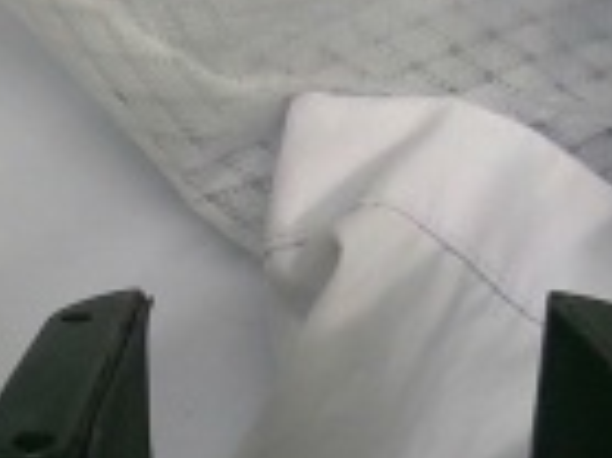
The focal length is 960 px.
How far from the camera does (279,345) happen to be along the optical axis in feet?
0.56

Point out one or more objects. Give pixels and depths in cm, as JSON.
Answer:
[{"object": "shirt", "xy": [468, 257], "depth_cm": 17.2}]

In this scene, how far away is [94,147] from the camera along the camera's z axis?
0.17 metres

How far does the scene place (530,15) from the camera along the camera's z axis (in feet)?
0.61

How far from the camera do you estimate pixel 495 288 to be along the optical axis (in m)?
0.17

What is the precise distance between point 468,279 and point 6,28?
0.315 ft

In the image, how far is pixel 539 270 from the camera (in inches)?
6.82

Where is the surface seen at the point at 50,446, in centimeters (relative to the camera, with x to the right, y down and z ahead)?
(-2.0, 1.7, 7.1)

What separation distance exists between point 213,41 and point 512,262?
6.8cm

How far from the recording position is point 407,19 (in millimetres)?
184

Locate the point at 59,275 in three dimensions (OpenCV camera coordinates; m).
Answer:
(-0.045, 0.009, 0.170)

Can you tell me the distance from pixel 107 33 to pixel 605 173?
0.314 ft

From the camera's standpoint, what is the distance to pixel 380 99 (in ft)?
0.59

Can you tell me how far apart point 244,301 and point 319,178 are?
0.085 feet

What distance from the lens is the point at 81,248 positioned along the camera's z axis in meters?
0.17
